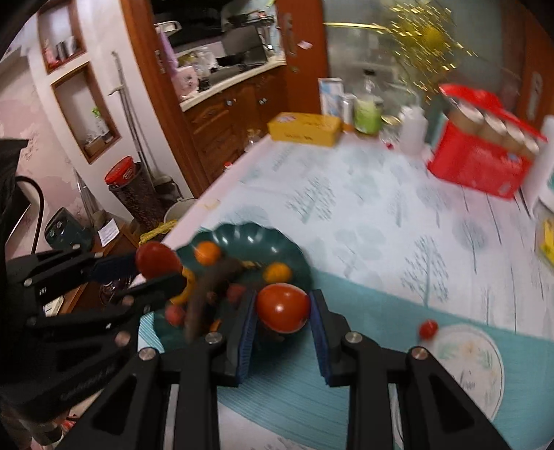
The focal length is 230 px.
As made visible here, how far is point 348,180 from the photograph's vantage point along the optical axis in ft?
1.424

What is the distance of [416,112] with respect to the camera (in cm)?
40.7

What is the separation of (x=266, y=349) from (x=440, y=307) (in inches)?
9.83

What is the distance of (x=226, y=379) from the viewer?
61 millimetres

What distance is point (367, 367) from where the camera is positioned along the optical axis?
0.057 metres

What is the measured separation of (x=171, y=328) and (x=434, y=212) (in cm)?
48.9

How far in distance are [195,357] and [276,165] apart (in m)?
0.476

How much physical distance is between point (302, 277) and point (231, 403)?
0.633ft

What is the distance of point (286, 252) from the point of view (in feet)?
1.042

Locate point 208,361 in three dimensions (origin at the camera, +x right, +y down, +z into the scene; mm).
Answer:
(-24, 46, 63)

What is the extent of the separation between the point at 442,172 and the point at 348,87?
356 mm

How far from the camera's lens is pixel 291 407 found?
195 millimetres

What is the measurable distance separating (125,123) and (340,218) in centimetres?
135.6

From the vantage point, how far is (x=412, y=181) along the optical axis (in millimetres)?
413

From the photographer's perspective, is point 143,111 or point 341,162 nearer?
point 341,162

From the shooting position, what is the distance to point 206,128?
1275 millimetres

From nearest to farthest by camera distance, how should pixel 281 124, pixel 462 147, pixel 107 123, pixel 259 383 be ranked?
pixel 259 383 < pixel 462 147 < pixel 281 124 < pixel 107 123

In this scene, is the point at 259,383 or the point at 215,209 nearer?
the point at 259,383

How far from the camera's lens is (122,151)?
112.7 centimetres

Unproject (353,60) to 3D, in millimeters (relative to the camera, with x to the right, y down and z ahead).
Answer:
(213, -473, 481)

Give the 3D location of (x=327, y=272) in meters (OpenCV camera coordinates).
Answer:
(0.072, 0.068, 0.310)

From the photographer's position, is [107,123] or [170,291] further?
[107,123]

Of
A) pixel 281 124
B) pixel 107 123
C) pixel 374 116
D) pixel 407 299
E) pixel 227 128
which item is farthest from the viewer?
pixel 227 128
